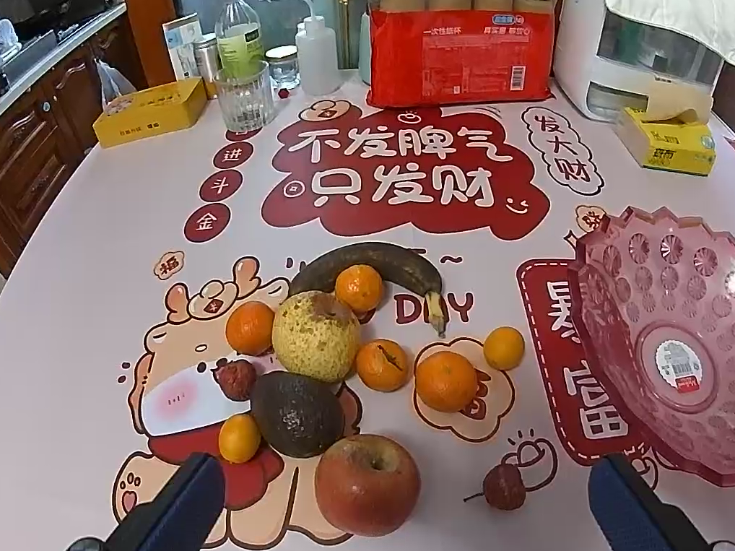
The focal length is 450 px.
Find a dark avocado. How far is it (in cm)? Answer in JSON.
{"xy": [298, 414], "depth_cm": 28.8}
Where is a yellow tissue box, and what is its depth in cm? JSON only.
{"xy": [166, 107], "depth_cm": 54.8}
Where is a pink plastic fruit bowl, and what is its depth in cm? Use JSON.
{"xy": [692, 336], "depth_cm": 37.3}
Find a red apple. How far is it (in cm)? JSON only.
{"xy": [367, 476], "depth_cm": 25.6}
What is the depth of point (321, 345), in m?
0.308
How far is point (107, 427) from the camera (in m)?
0.319
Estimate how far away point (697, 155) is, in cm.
50.3
